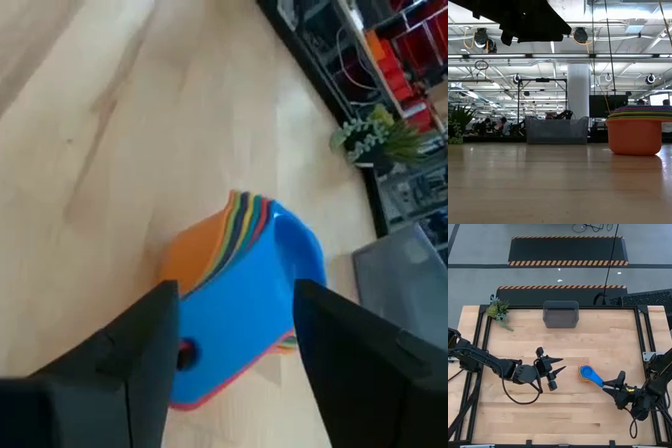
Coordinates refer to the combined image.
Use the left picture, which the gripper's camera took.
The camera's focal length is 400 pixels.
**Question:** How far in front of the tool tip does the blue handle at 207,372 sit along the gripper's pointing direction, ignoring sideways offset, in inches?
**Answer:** 0.4

